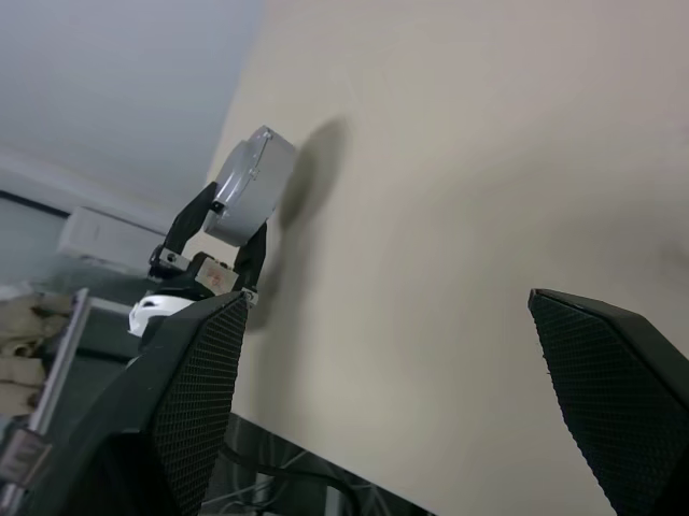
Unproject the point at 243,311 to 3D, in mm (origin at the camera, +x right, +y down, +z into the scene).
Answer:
(-22, 12, 97)

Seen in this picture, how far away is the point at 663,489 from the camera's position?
6.1 cm

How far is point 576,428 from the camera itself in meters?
0.08

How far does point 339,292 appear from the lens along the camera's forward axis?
26.6 cm

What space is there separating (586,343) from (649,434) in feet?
0.06

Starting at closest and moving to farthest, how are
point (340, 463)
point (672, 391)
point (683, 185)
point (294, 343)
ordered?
point (672, 391), point (683, 185), point (340, 463), point (294, 343)

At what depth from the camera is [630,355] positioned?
6.7 centimetres

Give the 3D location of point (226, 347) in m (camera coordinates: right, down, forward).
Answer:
(-0.022, 0.018, 0.085)

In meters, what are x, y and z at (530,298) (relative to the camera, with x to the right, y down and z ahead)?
(0.046, 0.009, 0.101)

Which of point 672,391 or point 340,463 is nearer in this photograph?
point 672,391

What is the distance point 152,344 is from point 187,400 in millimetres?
11

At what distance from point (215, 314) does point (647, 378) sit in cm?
7.2

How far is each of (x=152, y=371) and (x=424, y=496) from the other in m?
0.14

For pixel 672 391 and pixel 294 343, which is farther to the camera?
pixel 294 343

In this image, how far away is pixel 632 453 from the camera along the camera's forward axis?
6.7cm

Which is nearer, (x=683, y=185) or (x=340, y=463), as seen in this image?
(x=683, y=185)

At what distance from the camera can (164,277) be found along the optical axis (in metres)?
0.30

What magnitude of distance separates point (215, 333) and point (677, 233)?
12.8 centimetres

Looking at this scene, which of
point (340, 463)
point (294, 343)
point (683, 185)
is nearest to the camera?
point (683, 185)

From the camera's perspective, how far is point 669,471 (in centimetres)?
6.1

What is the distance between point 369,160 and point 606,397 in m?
0.23

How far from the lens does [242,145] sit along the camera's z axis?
32.8 centimetres

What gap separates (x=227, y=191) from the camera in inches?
12.08
